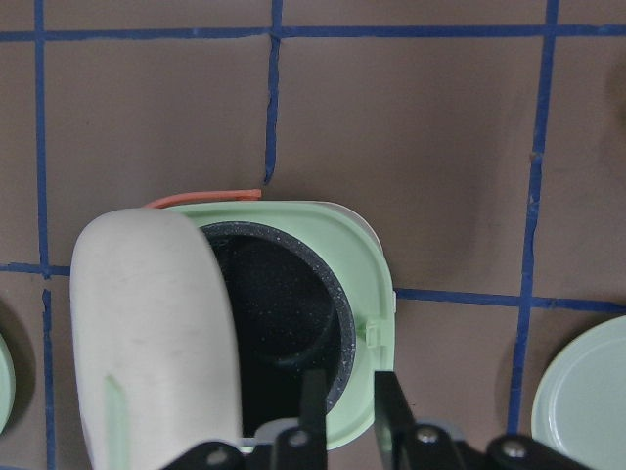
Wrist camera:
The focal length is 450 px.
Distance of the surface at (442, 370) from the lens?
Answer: ~428 mm
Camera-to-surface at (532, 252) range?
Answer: ~405 mm
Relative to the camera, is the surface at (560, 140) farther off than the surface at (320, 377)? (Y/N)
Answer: Y
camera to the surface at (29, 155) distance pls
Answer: ~468 mm
